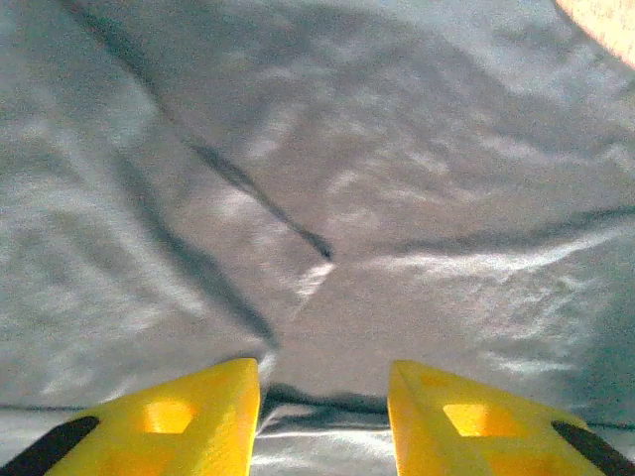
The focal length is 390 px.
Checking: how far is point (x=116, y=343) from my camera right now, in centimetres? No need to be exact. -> Approximately 18 centimetres.
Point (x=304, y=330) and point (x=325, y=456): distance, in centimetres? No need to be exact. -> Approximately 9 centimetres.
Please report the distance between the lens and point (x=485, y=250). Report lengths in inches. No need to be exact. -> Approximately 9 inches.
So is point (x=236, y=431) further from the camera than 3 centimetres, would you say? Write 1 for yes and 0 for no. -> 1
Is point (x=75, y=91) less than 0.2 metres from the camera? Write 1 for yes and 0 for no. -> 1
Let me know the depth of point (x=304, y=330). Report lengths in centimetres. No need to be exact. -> Approximately 21 centimetres.
